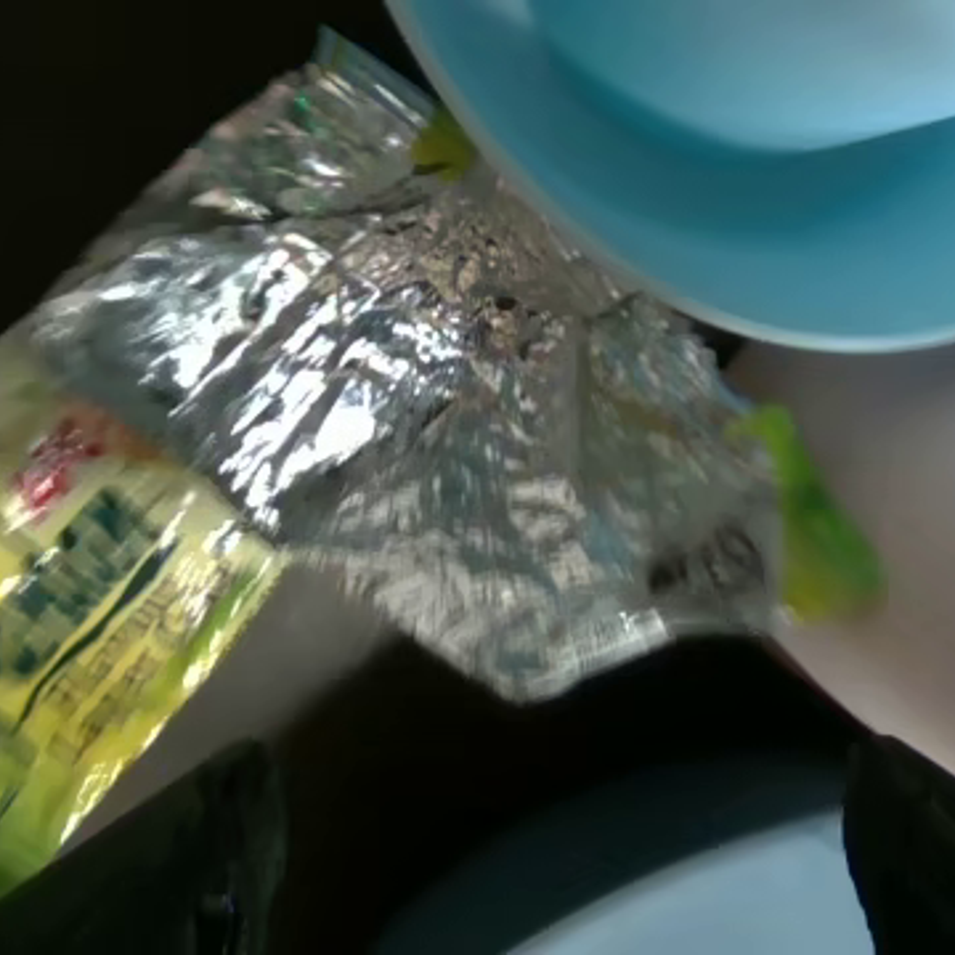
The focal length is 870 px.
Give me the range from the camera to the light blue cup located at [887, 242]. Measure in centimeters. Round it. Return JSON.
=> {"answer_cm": 11}
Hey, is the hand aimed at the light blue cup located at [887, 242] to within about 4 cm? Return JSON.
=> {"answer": false}
